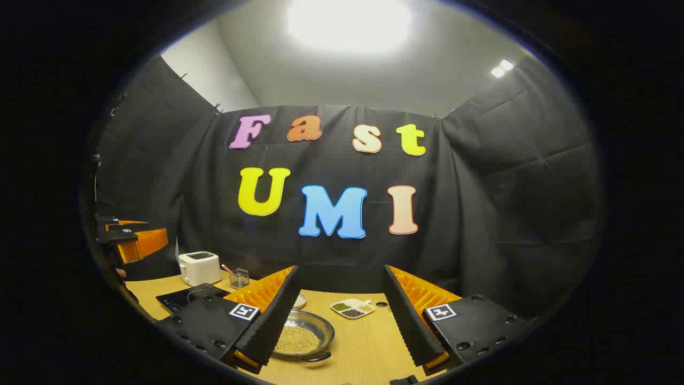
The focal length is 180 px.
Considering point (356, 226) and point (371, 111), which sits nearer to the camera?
point (356, 226)

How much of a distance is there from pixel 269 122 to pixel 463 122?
1.45m

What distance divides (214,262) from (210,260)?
1.09 inches

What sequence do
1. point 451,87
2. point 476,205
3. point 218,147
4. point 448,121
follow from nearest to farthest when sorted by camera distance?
point 476,205 → point 218,147 → point 448,121 → point 451,87

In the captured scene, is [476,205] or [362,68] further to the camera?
[362,68]

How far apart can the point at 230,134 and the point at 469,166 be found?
65.74 inches

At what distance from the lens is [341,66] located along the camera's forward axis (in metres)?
1.51

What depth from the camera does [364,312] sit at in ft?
1.80

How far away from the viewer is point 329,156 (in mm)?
1029

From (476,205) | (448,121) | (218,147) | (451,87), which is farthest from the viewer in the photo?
(451,87)

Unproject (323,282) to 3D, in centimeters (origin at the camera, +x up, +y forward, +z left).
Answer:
(-52.7, 81.4, 10.8)

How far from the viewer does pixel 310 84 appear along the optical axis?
70.45 inches

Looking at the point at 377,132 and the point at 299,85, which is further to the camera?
the point at 299,85

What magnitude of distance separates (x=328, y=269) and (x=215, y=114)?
1.95 meters

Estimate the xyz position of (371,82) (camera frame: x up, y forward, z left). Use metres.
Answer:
(1.678, 1.747, -0.364)

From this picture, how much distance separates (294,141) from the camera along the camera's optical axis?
3.467 ft

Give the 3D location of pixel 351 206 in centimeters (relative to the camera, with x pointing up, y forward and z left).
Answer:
(-6.0, 93.4, -4.5)

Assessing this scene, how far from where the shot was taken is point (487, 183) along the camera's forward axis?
705 mm

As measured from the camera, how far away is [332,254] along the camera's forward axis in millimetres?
862

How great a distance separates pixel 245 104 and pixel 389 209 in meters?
2.42

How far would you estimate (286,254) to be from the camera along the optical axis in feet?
2.79

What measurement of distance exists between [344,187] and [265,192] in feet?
1.54

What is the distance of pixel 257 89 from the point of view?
1749 millimetres
